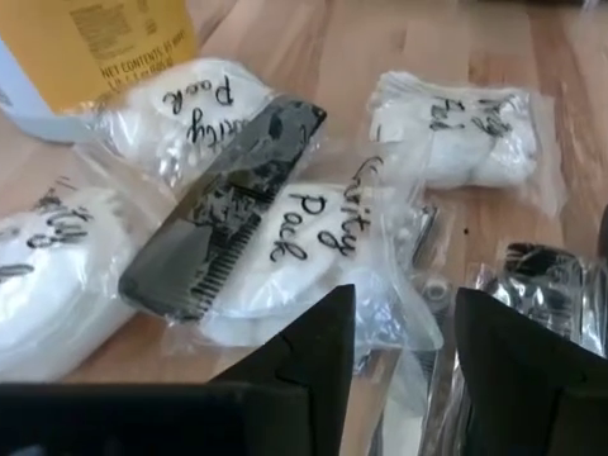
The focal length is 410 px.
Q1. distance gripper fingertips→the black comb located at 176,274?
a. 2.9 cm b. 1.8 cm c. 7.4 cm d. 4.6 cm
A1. c. 7.4 cm

